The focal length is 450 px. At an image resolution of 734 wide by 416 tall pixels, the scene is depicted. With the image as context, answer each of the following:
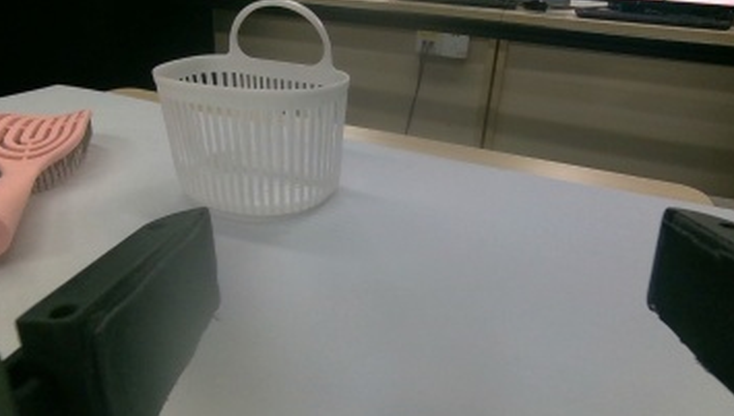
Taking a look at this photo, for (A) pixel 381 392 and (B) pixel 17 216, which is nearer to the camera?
(A) pixel 381 392

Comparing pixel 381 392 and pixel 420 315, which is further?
pixel 420 315

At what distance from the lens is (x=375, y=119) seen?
64.07 inches

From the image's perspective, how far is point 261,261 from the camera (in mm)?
284

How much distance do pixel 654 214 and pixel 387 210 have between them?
21.6 centimetres

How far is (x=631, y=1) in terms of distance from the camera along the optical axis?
1432 millimetres

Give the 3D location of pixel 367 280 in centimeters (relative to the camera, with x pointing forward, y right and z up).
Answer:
(26.9, 0.0, -4.3)

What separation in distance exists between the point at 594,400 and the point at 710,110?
1.441 m

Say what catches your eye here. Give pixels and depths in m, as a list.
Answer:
- basket (255, 141): 0.298 m
- hairbrush (19, 164): 0.336 m

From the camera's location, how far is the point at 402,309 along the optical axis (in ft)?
0.814

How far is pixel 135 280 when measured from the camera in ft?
0.220

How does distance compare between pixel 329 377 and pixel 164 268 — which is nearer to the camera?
pixel 164 268

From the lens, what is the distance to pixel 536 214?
34.5cm

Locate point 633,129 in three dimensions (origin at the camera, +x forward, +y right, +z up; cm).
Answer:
(134.9, 83.7, 24.6)

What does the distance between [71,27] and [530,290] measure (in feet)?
3.969

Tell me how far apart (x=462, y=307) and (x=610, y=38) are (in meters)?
1.070

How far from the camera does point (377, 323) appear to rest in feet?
0.779

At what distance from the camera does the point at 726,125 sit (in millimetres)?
1252
